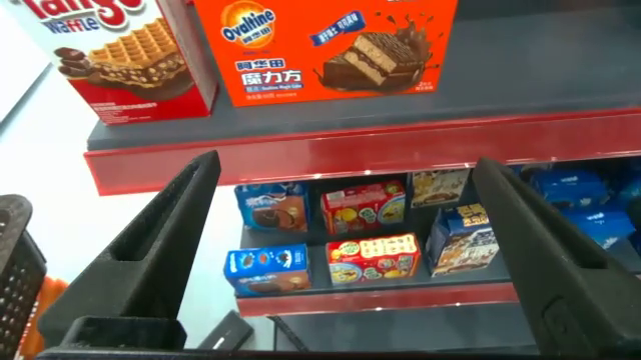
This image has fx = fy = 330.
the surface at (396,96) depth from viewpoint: 26 centimetres
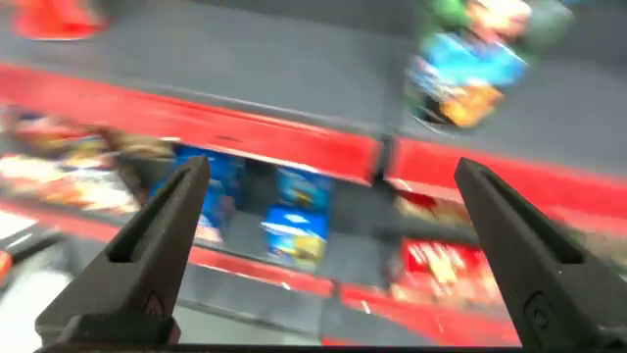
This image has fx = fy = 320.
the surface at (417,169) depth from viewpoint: 26 centimetres
